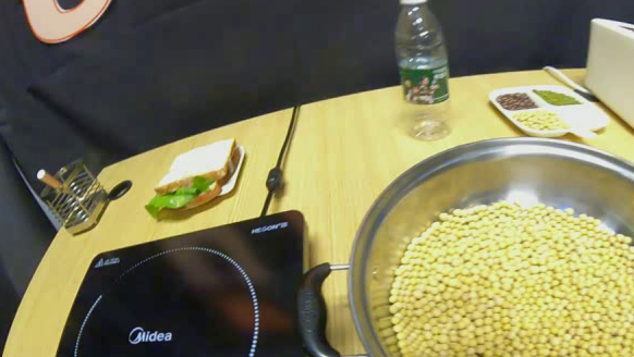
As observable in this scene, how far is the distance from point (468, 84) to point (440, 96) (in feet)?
0.75

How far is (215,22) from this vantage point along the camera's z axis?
579mm

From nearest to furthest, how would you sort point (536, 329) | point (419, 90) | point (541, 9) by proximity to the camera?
point (536, 329)
point (419, 90)
point (541, 9)

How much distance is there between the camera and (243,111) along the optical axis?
2.313 ft

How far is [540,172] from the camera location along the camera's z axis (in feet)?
0.86

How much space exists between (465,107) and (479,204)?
10.84 inches

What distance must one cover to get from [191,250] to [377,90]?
1.542 feet

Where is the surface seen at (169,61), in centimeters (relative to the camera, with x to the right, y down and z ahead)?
(-29.9, -27.2, 62.8)

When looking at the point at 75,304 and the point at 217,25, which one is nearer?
the point at 75,304

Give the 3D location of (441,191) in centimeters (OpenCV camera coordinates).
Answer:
(10.1, 1.0, 27.4)

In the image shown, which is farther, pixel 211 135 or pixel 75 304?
pixel 211 135

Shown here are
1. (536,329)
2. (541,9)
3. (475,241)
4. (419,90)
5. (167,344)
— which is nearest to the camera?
(536,329)

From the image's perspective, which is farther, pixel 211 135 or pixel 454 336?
pixel 211 135

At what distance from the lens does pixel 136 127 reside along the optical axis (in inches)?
28.65

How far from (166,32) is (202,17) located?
0.261ft

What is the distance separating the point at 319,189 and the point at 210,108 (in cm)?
41.5

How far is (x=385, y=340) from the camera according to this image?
0.619 feet

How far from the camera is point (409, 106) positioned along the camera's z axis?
0.42m

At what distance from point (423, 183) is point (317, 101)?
469mm

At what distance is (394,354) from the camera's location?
184 millimetres

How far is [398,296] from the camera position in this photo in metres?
0.23

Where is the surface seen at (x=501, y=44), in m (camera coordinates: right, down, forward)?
(0.353, -0.322, 0.589)

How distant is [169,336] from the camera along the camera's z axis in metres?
0.22
